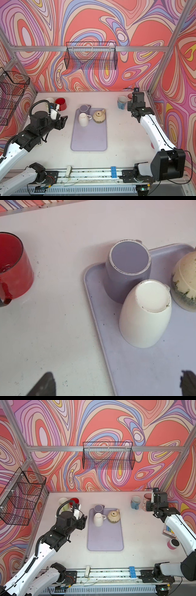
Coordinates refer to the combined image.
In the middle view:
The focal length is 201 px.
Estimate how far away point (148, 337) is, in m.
0.32
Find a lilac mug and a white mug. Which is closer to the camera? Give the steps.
Lilac mug: pixel (128, 268), depth ≈ 33.7 cm
White mug: pixel (145, 317), depth ≈ 28.4 cm
Compare the depths: 28.4 < 33.7
Closer to the camera: white mug
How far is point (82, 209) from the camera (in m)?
0.54
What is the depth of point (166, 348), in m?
0.35
